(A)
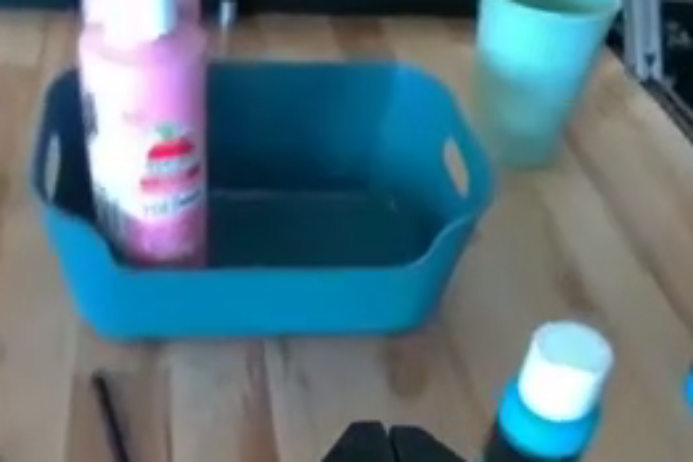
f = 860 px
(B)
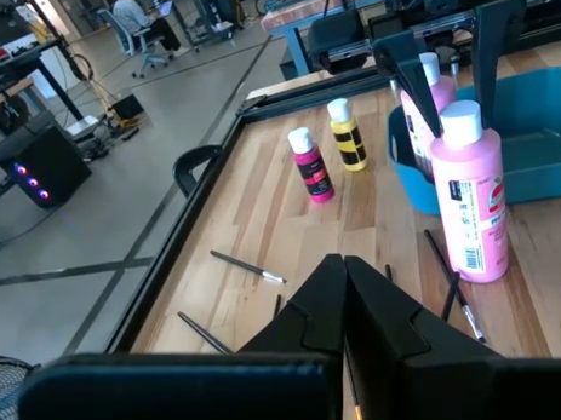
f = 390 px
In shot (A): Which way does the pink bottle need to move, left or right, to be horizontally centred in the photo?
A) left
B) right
B
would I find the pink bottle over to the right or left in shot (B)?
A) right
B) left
A
